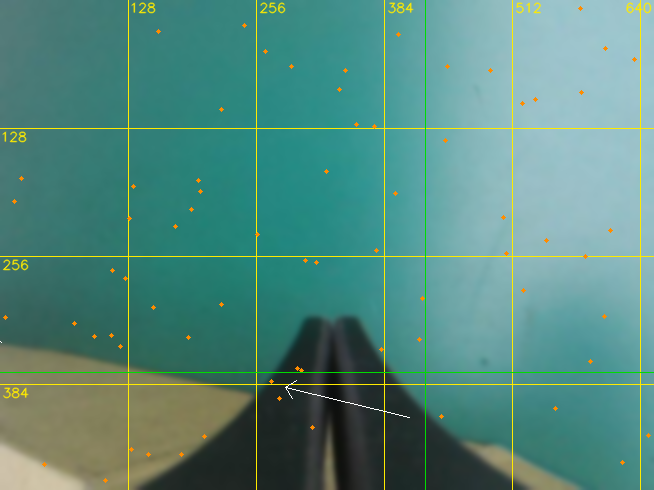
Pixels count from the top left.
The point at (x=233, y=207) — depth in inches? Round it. About 16 inches.
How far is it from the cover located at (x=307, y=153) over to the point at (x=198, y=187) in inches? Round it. About 4 inches.
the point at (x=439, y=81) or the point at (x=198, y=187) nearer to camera The point at (x=439, y=81).
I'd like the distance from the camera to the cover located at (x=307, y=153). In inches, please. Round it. About 15 inches.
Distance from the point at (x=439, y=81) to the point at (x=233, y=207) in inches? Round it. About 7 inches.
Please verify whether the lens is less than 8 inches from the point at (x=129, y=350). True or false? False.
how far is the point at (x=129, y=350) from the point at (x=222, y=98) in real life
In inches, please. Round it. About 9 inches.
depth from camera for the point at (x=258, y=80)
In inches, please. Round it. About 16 inches.
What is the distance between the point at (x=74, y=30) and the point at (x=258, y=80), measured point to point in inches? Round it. About 8 inches.
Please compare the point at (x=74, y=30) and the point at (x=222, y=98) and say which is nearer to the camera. The point at (x=222, y=98).
